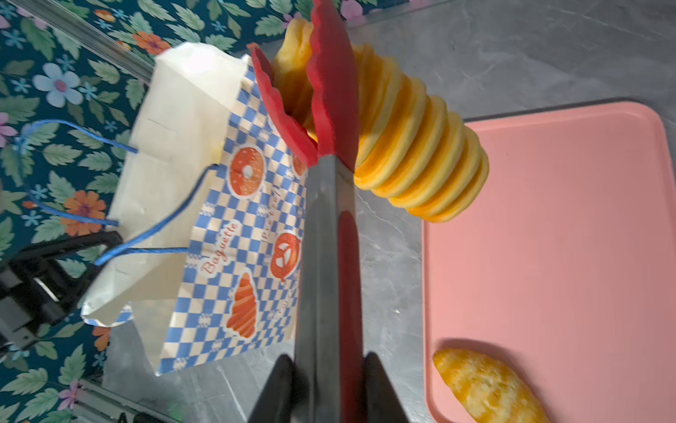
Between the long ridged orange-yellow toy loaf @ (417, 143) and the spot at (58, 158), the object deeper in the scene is the spot at (58, 158).
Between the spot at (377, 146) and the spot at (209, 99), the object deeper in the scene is the spot at (209, 99).
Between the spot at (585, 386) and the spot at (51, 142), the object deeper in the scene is the spot at (51, 142).
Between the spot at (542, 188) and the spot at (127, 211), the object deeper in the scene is the spot at (542, 188).
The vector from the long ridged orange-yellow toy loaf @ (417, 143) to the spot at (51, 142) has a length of 84.0 cm.
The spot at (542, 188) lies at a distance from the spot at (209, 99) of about 44.5 cm.
